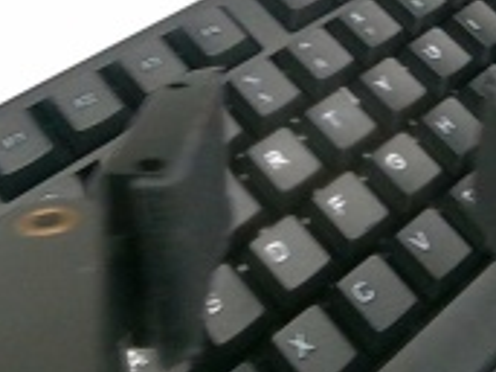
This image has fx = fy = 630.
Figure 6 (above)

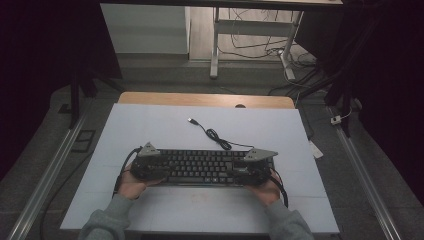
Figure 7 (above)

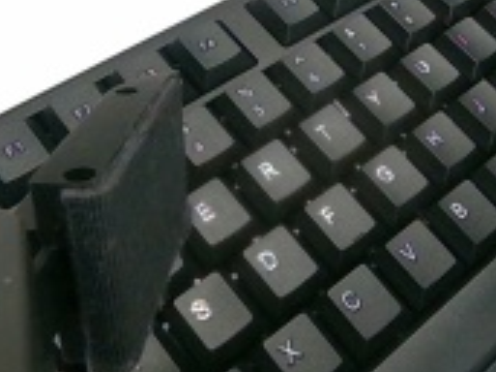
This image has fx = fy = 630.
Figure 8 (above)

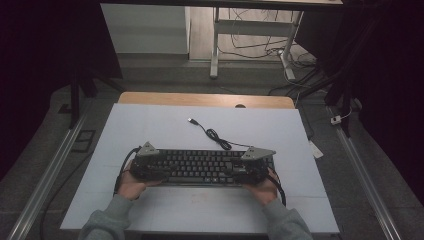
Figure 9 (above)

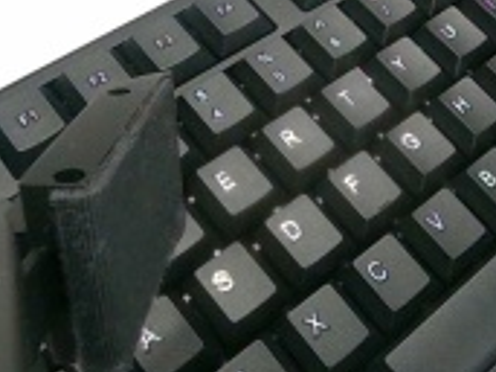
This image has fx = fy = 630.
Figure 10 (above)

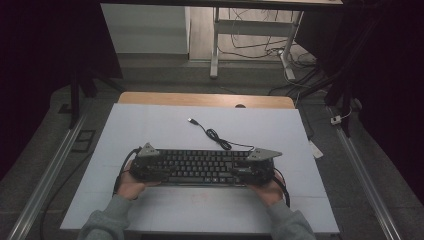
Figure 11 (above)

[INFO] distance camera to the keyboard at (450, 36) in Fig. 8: 18.0 cm.
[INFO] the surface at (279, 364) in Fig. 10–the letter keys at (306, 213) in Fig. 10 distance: 3.4 cm.
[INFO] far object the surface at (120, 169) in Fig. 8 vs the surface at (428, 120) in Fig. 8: The surface at (428, 120) in Fig. 8.
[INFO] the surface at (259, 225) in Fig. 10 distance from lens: 14.3 cm.
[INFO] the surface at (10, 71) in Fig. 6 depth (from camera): 18.5 cm.
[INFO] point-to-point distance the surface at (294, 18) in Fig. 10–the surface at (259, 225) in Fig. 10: 6.1 cm.
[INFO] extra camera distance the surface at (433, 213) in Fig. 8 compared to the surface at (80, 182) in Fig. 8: 7.3 cm.
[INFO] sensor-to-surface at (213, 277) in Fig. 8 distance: 14.2 cm.
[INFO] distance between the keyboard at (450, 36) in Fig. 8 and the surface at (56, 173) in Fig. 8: 13.6 cm.
